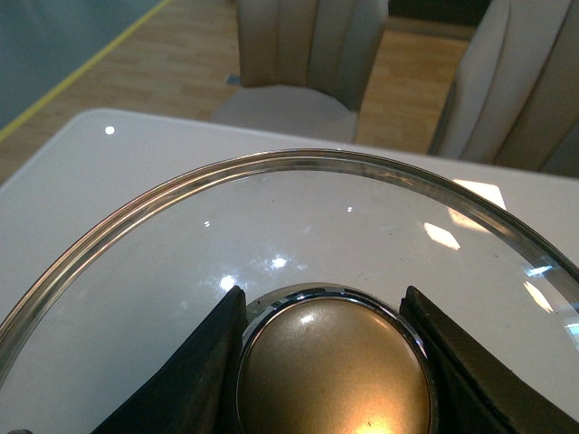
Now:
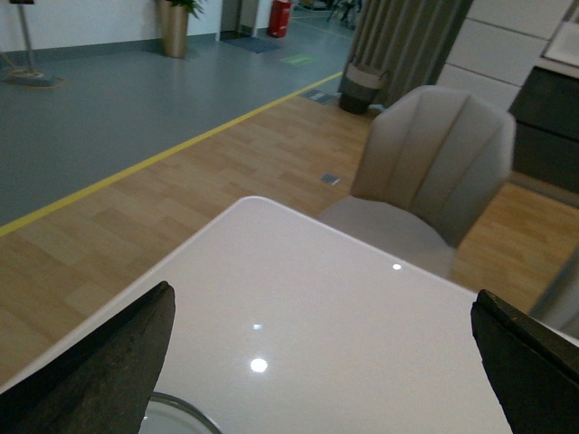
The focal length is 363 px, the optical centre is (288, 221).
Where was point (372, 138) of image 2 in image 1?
[242, 15]
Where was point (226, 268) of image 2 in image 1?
[62, 197]
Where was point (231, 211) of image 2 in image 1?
[63, 134]
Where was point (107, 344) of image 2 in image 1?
on the gripper
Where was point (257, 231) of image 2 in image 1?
[96, 147]
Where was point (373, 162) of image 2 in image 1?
[252, 43]
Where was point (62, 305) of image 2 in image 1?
out of view
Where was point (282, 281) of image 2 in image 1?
[129, 191]
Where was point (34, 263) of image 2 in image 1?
out of view
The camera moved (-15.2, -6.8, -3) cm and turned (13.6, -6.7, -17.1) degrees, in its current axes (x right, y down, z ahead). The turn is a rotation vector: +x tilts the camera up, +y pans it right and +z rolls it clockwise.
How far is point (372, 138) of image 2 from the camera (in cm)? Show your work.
Same point in image 1: (242, 15)
Lens distortion: small
Corrected for the turn = (242, 15) rotated by (-13.6, 6.7, 17.1) degrees = (331, 118)
Shift in x = 331 − 372 = -41 px
Pixels from centre = 331 − 288 = 43 px
Depth = (focal length × move right − pixels from centre × move ahead) / shift = (363 × (-15.2) − 43 × (-3)) / (-41) = (-5517.6 − (-129)) / (-41) = -5388.6 / (-41) = 131.4 cm
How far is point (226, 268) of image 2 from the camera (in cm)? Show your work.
Same point in image 1: (62, 197)
Lens distortion: small
Corrected for the turn = (62, 197) rotated by (-13.6, 6.7, 17.1) degrees = (121, 226)
Shift in x = 121 − 226 = -105 px
Pixels from centre = 121 − 288 = -167 px
Depth = (focal length × move right − pixels from centre × move ahead) / shift = (363 × (-15.2) − (-167) × (-3)) / (-105) = (-5517.6 − 501) / (-105) = -6018.6 / (-105) = 57.3 cm
